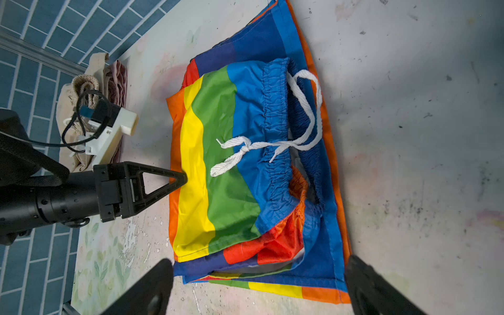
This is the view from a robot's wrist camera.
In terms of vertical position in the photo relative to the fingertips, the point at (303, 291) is further down.
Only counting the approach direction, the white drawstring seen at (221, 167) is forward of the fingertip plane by 0.109 meters.
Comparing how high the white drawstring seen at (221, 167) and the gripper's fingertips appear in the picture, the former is higher.
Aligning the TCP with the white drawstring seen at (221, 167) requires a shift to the left.
